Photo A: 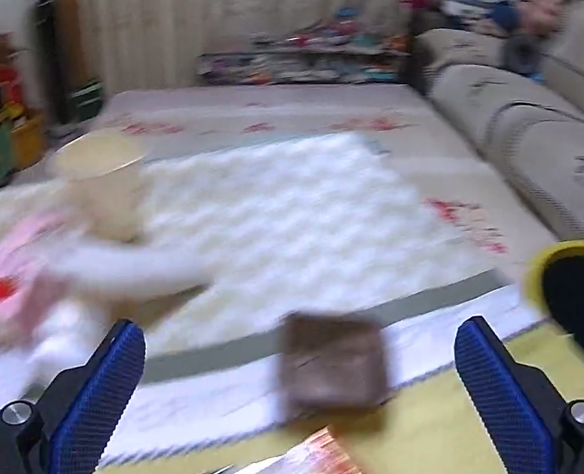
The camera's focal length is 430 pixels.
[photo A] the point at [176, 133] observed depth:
179.4 cm
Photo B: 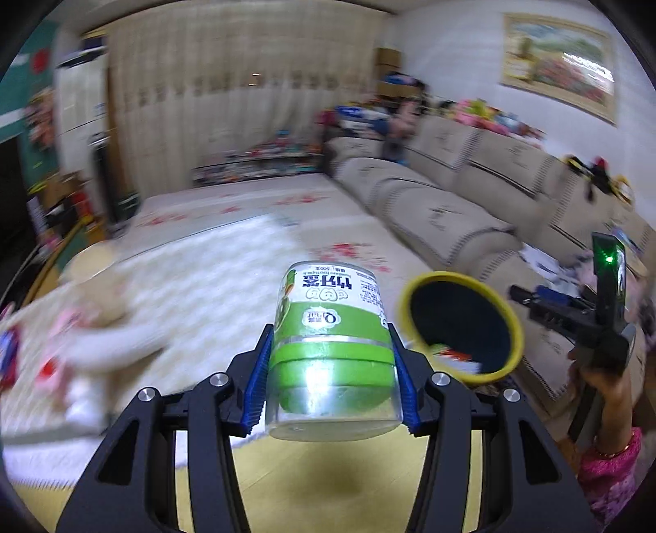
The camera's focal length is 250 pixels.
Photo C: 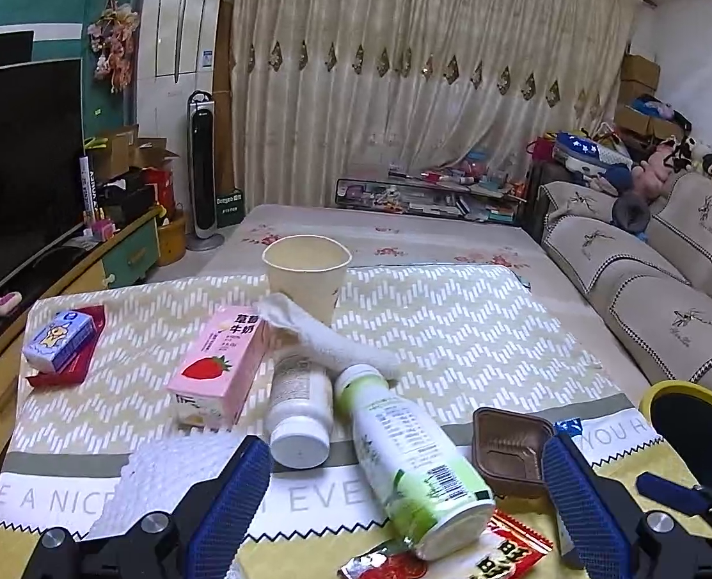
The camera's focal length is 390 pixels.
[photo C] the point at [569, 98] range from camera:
237.1 cm
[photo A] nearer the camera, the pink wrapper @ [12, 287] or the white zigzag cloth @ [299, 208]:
the pink wrapper
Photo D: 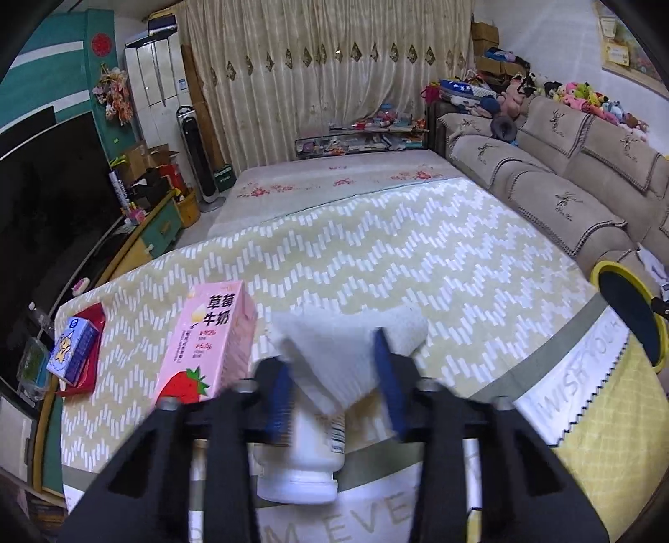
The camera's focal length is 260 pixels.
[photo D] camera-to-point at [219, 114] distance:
201.0 cm
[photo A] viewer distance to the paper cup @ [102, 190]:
31.0 cm
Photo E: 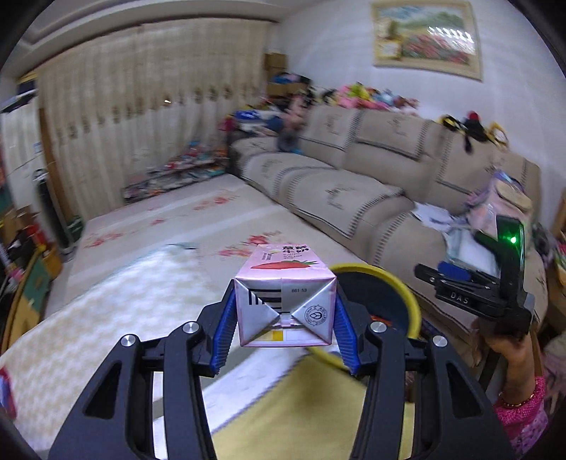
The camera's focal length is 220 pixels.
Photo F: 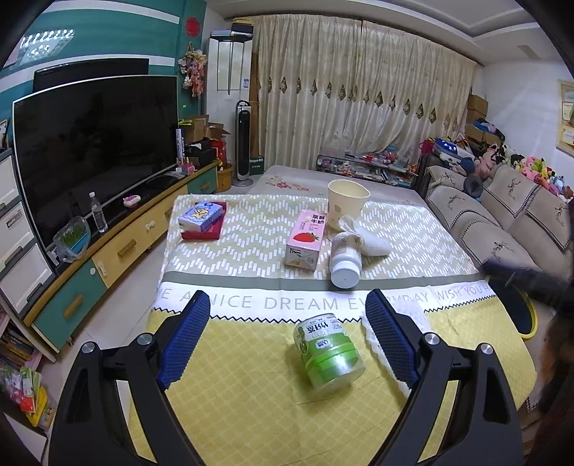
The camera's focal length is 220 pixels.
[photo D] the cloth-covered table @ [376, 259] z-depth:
24.3 cm
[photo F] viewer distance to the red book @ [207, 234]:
36.0 cm
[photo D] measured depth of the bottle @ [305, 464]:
8.6 cm
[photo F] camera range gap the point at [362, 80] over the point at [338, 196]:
173.2 cm
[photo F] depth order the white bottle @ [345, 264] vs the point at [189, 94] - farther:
the point at [189, 94]
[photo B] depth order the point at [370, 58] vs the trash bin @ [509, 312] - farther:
the point at [370, 58]
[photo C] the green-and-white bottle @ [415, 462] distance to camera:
20.0 cm
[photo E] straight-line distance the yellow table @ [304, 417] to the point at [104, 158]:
281.6 cm
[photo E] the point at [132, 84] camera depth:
157.7 cm
